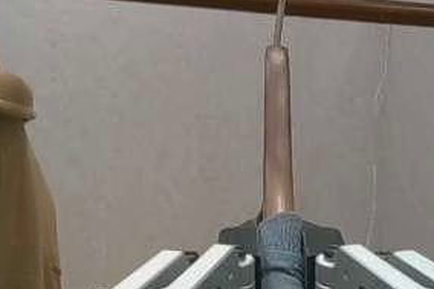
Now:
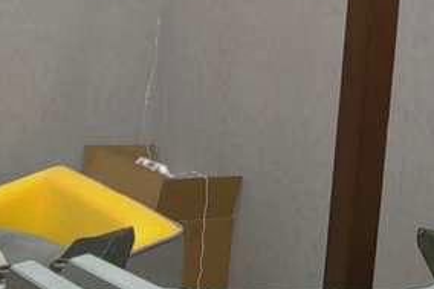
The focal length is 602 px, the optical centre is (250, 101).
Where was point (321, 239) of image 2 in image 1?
out of view
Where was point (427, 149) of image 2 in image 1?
out of view
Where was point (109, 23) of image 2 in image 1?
[328, 175]
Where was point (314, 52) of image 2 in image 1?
out of view
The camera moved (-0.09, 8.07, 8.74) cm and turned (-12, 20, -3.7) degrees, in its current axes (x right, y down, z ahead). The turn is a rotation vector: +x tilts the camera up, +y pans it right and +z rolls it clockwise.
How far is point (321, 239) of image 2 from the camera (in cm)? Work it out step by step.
Match in image 1: out of view, so can't triangulate
Depth: about 141.0 cm
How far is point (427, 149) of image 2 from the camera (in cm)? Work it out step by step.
Match in image 1: out of view, so can't triangulate
Depth: about 129.2 cm
